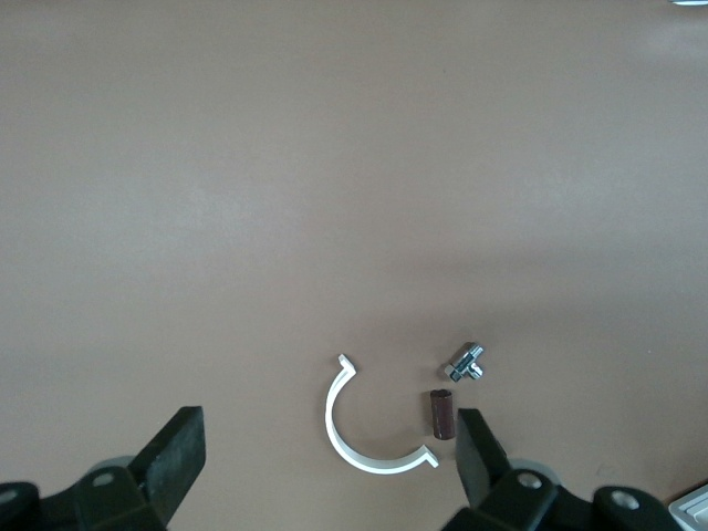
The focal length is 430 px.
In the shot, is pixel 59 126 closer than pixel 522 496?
No

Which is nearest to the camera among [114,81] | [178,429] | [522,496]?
[522,496]

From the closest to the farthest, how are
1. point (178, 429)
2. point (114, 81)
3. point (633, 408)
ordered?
point (178, 429) → point (114, 81) → point (633, 408)

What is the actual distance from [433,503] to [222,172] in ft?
1.79

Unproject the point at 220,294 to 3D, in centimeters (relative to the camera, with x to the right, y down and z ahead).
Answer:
(-18.3, 3.3, 57.4)

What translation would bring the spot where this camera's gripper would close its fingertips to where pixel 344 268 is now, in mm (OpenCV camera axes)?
(-7, -65, 414)

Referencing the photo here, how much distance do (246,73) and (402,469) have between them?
1.858ft

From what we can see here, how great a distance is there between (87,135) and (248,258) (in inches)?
10.21

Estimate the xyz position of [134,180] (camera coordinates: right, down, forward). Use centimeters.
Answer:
(-29.2, -11.7, 55.7)

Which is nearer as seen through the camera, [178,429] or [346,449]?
[178,429]

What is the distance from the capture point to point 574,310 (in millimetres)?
596

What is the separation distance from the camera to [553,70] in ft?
1.87

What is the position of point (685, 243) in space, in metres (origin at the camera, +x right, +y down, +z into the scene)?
(0.460, -0.037, 0.596)

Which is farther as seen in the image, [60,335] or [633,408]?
[633,408]

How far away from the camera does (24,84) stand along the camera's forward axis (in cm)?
54.3

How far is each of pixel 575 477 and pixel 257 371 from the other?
0.48 meters

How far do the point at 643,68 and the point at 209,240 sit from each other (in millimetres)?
628

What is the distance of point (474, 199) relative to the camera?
57.8cm

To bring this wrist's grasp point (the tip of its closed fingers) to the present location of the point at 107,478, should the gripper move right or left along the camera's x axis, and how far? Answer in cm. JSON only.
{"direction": "left", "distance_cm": 5.1}

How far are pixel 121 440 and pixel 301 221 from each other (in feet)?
1.28

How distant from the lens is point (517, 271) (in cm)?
58.8

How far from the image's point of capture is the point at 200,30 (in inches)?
21.51

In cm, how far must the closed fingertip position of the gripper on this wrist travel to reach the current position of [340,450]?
45.0

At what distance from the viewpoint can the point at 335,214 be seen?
0.57m

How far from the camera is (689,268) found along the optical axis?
23.58 inches

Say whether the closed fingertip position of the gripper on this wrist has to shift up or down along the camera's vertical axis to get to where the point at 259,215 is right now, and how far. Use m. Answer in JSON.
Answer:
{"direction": "up", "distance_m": 0.135}

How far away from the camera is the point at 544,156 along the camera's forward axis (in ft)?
1.90
